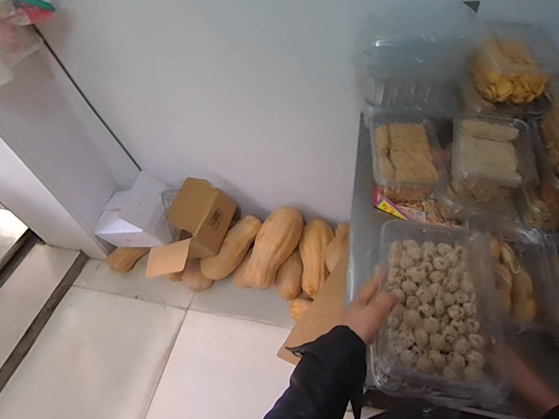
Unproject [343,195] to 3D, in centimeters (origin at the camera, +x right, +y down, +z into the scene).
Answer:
(27.4, -6.1, 139.8)

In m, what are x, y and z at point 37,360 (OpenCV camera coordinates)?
(-0.987, 0.616, 1.324)

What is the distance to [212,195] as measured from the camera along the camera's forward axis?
4.417 ft

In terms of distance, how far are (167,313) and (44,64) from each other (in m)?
1.06

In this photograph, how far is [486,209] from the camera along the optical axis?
680 mm

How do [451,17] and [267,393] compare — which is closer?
[451,17]

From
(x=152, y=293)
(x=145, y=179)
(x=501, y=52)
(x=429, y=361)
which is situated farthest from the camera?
(x=152, y=293)

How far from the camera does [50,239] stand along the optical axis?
156.3 cm

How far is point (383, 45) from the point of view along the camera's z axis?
746 millimetres

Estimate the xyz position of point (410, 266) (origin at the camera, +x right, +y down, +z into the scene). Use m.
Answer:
(0.206, 0.089, 0.509)

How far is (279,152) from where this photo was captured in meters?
1.37

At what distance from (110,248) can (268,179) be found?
2.663 feet

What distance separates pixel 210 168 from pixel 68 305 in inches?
35.36

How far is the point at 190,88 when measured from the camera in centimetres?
122.0

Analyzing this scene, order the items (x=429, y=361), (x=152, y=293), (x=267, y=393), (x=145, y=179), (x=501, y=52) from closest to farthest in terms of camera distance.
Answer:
1. (x=429, y=361)
2. (x=501, y=52)
3. (x=267, y=393)
4. (x=145, y=179)
5. (x=152, y=293)

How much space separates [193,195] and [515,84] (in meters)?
1.07

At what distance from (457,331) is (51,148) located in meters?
1.35

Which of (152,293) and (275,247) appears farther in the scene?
(152,293)

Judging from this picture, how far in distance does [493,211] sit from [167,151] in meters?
1.18

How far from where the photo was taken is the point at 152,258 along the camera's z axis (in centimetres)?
138.7

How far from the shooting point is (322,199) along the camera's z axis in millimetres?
1449

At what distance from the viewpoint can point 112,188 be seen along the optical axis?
59.08 inches

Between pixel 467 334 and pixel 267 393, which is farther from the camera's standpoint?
pixel 267 393
